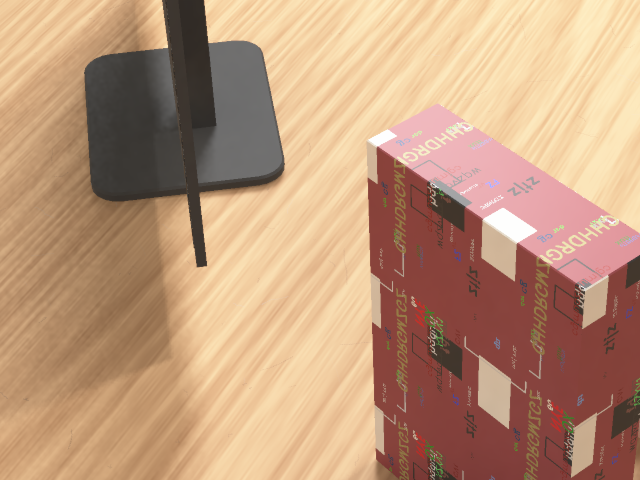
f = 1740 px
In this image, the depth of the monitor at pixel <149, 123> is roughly 157 centimeters.
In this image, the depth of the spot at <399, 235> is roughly 109 centimeters.
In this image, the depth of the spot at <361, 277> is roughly 142 centimeters.
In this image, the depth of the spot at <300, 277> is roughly 142 centimeters.
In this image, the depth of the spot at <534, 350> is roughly 103 centimeters.
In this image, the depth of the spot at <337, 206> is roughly 149 centimeters.
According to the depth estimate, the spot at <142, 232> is 147 centimeters from the camera.
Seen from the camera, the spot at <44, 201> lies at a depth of 151 centimeters.
